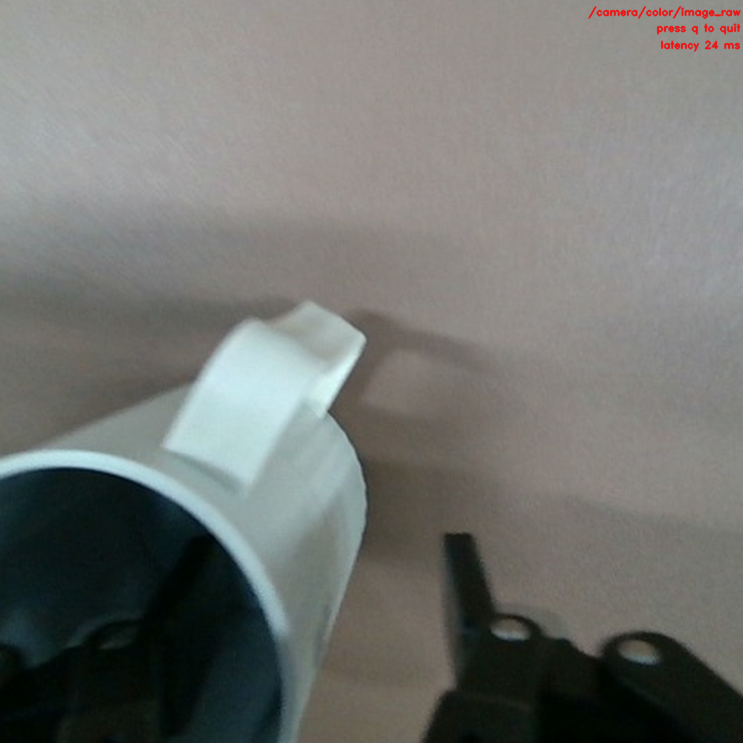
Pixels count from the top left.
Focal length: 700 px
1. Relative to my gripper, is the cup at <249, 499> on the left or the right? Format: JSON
{"value": "left"}
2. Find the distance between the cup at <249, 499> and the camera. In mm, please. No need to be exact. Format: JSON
{"value_mm": 133}
